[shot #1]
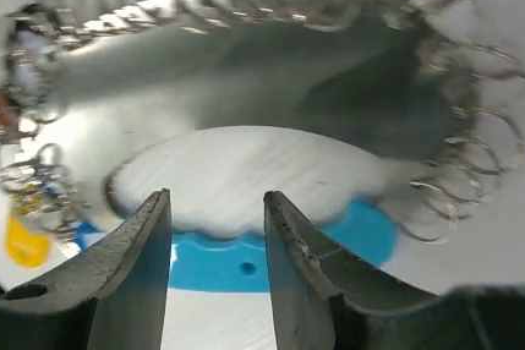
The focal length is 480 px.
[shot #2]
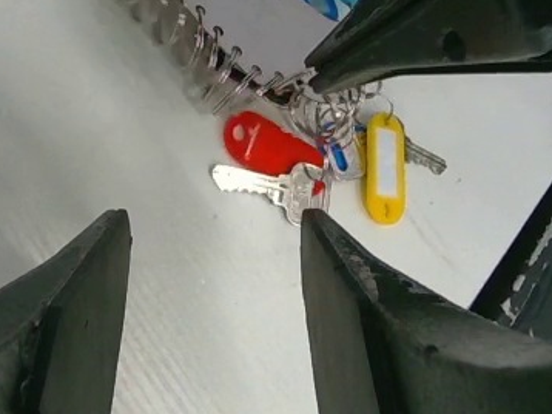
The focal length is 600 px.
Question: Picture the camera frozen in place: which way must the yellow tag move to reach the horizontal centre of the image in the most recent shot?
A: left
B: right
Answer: A

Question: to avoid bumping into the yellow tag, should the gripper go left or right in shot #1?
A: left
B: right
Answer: B

